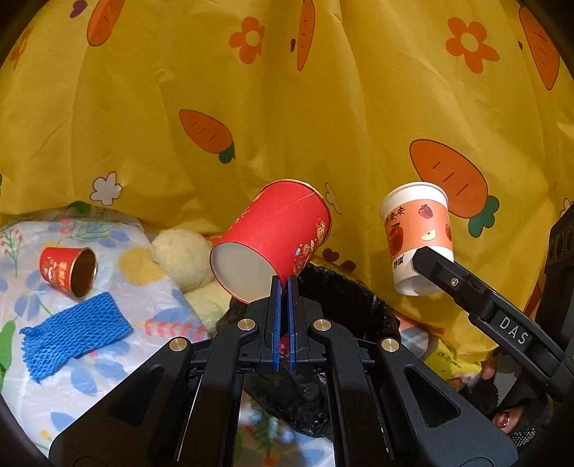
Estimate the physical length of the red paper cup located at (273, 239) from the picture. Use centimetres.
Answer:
Approx. 9.9 centimetres
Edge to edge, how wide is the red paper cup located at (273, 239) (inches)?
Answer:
Approx. 2.0 inches
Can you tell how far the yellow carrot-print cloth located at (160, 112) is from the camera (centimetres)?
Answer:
Approx. 34.5 centimetres
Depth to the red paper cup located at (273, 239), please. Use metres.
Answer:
Approx. 0.126 metres
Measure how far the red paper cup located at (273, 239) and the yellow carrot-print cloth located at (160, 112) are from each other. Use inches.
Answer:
Approx. 16.0 inches
